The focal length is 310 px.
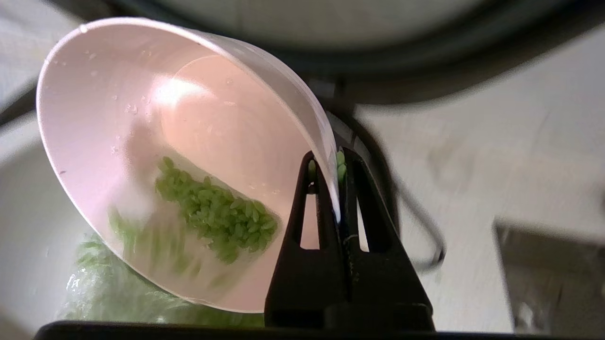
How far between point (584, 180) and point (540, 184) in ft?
0.223

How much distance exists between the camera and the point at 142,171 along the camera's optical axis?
0.607 ft

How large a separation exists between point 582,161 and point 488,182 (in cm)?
13.3

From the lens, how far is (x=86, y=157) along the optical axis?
163mm

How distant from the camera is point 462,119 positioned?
1.313 feet

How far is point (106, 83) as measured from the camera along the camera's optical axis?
14.8 cm

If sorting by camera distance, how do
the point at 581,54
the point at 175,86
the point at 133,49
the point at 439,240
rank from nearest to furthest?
the point at 133,49
the point at 175,86
the point at 581,54
the point at 439,240

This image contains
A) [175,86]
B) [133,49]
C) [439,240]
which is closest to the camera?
[133,49]

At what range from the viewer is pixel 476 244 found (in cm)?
40.2

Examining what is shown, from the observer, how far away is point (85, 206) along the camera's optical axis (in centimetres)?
16.5

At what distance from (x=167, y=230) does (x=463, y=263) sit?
14.19 inches

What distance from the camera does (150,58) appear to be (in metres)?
0.146

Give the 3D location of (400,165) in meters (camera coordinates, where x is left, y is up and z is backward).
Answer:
(-0.136, 0.006, -0.428)

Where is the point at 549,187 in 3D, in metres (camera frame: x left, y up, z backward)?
(-0.385, -0.026, -0.469)

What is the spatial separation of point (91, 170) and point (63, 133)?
0.081 feet

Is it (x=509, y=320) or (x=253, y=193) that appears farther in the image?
(x=509, y=320)

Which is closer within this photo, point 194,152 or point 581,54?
point 194,152

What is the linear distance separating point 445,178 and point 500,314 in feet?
0.603

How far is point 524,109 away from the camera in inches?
14.56

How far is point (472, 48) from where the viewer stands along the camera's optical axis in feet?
0.431

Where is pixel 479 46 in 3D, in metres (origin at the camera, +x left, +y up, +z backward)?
(-0.076, 0.053, -0.129)

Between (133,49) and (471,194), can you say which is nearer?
(133,49)

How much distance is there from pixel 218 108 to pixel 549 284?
48.8 centimetres
